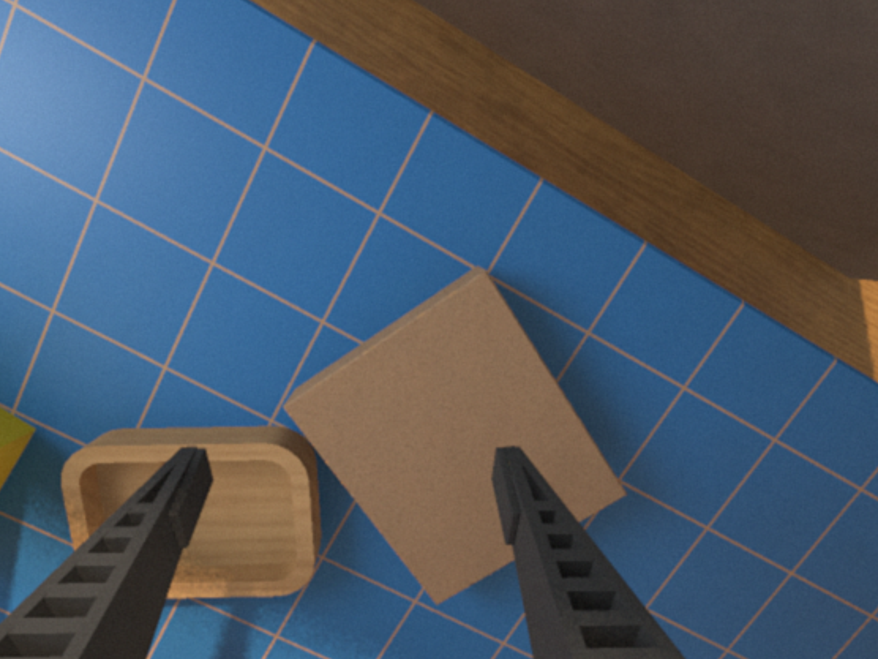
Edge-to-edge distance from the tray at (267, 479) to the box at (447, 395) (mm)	11
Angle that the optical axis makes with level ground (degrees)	79
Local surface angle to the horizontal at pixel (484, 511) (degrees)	0
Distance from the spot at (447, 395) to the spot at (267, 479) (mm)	99
